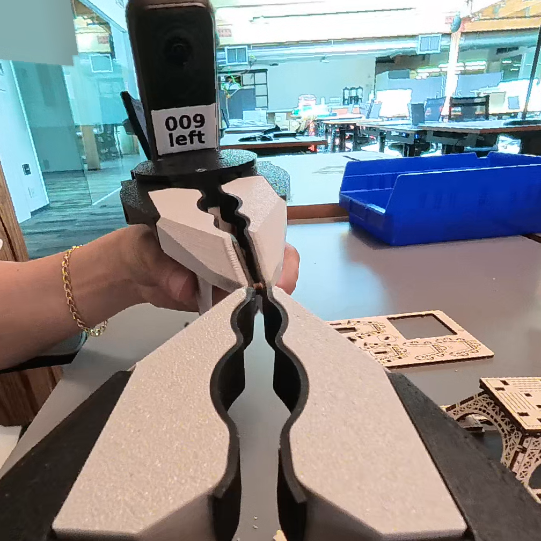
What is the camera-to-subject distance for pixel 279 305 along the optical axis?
0.388ft

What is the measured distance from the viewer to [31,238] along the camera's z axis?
389.5 centimetres

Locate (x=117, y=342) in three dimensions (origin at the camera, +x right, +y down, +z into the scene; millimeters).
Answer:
(-140, 69, 387)

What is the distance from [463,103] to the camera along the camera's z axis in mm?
5258

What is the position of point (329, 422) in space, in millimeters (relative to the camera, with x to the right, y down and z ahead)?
(11, 29, 79)

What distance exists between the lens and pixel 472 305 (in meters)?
0.444

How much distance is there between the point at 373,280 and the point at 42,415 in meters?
0.376

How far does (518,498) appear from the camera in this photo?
6.5 centimetres

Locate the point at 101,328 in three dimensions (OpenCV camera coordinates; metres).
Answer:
(-0.166, 0.060, 0.416)

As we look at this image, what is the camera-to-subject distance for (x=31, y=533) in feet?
0.188

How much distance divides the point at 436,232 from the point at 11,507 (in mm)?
664

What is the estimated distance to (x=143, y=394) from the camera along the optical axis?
8.5 centimetres

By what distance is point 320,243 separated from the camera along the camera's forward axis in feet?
2.240

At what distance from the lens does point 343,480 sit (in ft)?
0.221

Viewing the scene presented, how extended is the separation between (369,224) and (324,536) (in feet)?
2.195
